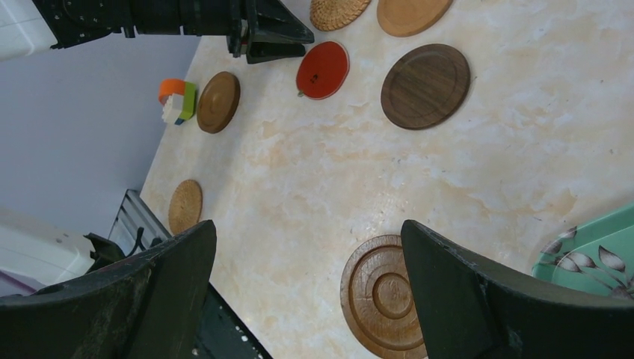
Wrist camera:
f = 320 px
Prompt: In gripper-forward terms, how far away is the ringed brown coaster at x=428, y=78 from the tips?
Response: I'd say 20.3 cm.

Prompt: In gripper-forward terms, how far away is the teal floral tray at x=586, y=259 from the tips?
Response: I'd say 1.9 cm.

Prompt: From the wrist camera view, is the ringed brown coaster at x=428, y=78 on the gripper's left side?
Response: No.

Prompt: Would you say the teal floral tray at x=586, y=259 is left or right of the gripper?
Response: Right, I think.

